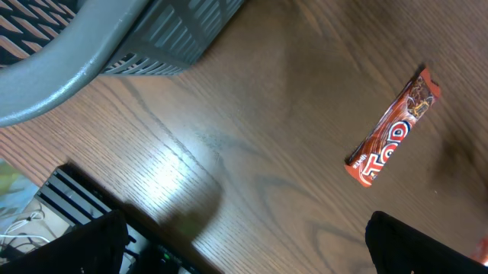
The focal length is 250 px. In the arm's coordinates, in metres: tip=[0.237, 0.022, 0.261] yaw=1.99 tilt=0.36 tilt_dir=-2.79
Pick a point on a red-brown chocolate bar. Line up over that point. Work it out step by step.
Red-brown chocolate bar: pixel (419, 94)
Where the gripper would land: (240, 141)
Gap right in the image ≈ 0.255 m
Gap up in the image ≈ 0.073 m
Image right, in the arm's axes = (cos(yaw), sin(yaw)) = (cos(1.99), sin(1.99)) = (-0.407, 0.913)
Image up, in the arm's axes = (-sin(yaw), cos(yaw)) = (-0.913, -0.407)
Move = gap right · image right + gap up · image up = 0.255 · (-0.407, 0.913) + 0.073 · (-0.913, -0.407) = (-0.170, 0.203) m
New position = tip + move = (0.237, 0.022) + (-0.170, 0.203) = (0.067, 0.225) m
Length of the move = √((-0.170)² + 0.203²) = 0.265 m
Lined up to begin with (within 0.02 m)? 0.265 ≥ 0.02, so no
